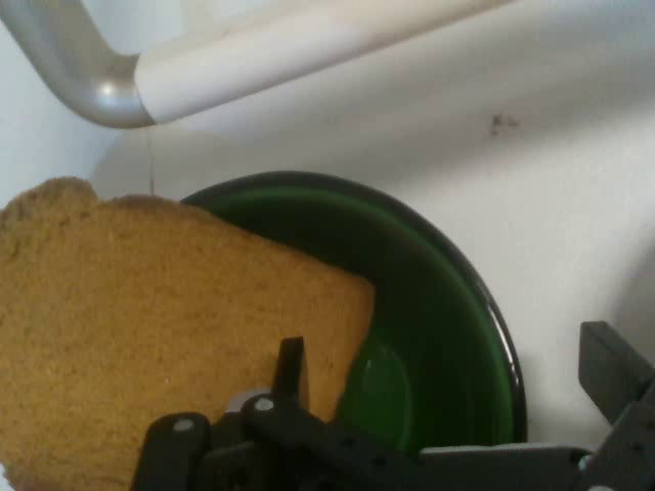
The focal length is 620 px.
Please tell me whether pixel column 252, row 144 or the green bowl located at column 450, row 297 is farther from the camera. pixel column 252, row 144
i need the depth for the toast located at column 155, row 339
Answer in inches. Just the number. 7.9
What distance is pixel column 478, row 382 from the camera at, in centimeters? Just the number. 19.4
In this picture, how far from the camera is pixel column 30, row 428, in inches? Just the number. 7.4
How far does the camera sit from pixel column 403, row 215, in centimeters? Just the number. 19.9
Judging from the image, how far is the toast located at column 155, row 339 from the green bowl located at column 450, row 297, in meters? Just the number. 0.096
